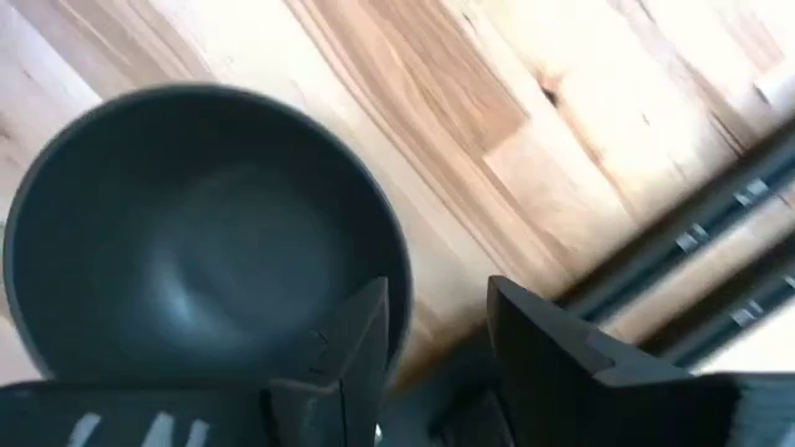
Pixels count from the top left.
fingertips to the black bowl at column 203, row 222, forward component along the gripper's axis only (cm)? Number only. 10.2
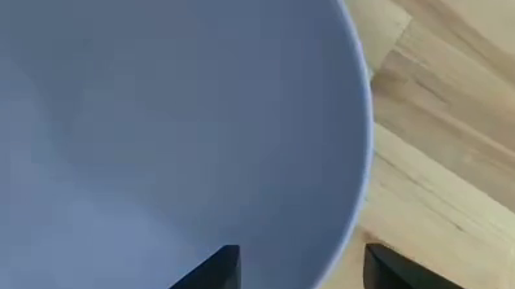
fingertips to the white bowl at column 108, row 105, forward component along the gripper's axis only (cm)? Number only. 8.4
